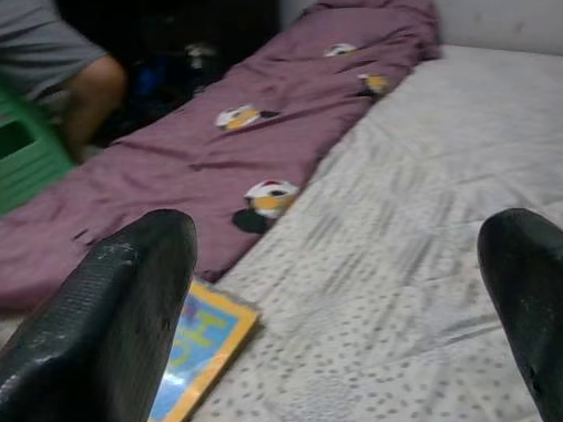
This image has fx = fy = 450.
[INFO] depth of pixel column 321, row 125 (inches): 35
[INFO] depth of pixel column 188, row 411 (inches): 17
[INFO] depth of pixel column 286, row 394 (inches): 18
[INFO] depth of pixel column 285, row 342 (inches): 20
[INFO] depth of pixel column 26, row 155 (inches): 46
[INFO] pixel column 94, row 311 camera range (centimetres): 6
